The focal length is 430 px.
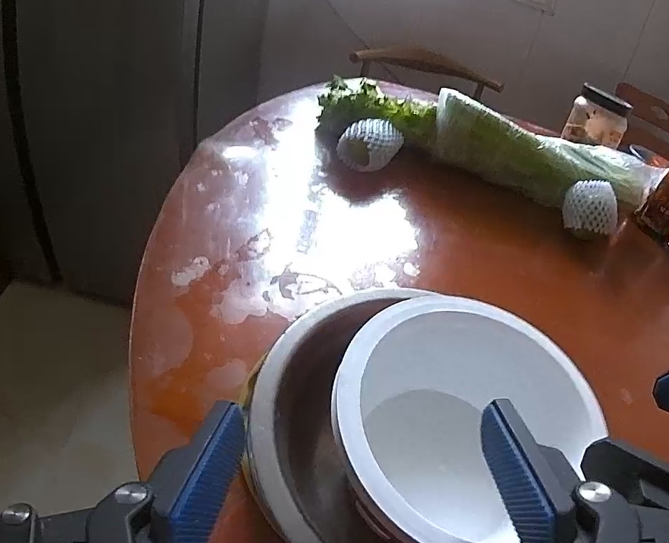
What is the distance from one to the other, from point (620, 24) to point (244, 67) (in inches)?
50.15

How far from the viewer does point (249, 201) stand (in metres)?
0.363

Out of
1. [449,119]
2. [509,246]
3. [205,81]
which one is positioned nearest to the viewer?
[509,246]

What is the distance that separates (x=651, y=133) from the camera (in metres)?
1.099

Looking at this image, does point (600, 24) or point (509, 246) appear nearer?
point (509, 246)

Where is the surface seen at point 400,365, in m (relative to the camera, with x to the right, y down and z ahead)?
(0.027, 0.039, 0.174)

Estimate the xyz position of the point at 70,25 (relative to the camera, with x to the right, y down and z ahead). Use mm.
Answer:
(-565, -523, 671)

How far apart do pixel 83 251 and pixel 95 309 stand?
0.198 meters

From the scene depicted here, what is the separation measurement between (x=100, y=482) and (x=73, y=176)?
735mm

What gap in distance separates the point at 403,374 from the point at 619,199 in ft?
1.362

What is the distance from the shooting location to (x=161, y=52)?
717 millimetres

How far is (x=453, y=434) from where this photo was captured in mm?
174

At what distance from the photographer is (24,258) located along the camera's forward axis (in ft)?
3.673

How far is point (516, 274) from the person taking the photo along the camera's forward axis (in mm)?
347

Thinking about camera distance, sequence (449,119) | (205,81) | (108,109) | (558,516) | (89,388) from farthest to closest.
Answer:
(89,388) → (205,81) → (108,109) → (449,119) → (558,516)

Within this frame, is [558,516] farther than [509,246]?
No

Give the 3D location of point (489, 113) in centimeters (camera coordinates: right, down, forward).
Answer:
(16.4, -17.3, 42.1)

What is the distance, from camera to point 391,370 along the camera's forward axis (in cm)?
17.2

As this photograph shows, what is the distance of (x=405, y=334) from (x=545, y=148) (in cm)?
35.8

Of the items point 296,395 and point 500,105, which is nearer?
point 296,395

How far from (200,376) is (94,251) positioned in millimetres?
1042

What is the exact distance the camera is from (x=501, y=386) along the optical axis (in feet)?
0.573

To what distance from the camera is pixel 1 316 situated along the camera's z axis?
107.4 centimetres
